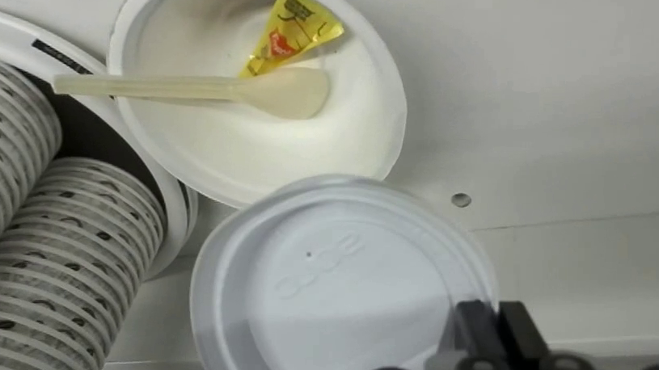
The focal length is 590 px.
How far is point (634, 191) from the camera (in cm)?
40.2
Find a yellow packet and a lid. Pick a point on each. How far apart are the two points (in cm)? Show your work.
Yellow packet: pixel (303, 25), depth ≈ 31.2 cm
Lid: pixel (335, 270), depth ≈ 19.4 cm
Gap across the image ≈ 13.1 cm
Depth gap = 31.2 − 19.4 = 11.8 cm
Distance = √(gap across the image² + depth gap²) = √(13.1² + 11.8²) = 17.6 cm
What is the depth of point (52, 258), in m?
0.337
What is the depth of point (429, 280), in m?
0.192
